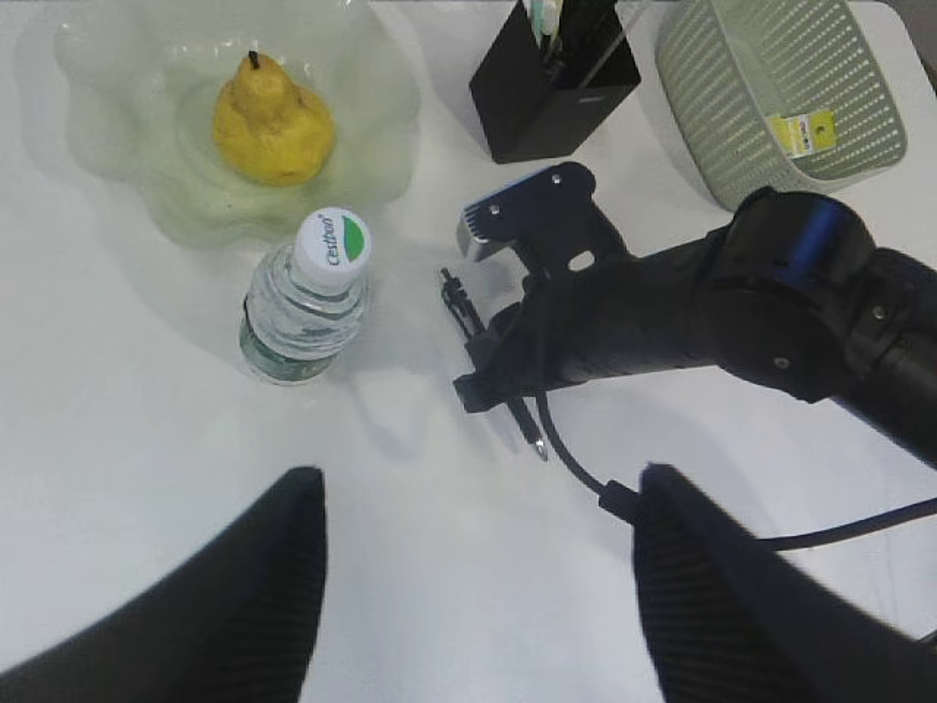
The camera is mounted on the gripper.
Q: Gripper-to-black pen holder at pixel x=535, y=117 alignment offset, please.
A: right 4.1 cm, up 2.8 cm
Q: Gripper-to-yellow pear alignment offset, please.
A: left 12.6 cm, up 2.6 cm
Q: How far does the TCP still need to travel forward to reach the level of the black pen holder?
A: 42.6 cm
Q: Tell me the gap between the fingertips and the bottle.
A: 23.0 cm
Q: Tell me how much farther the gripper must advance to line up with the yellow pear.
A: 35.4 cm
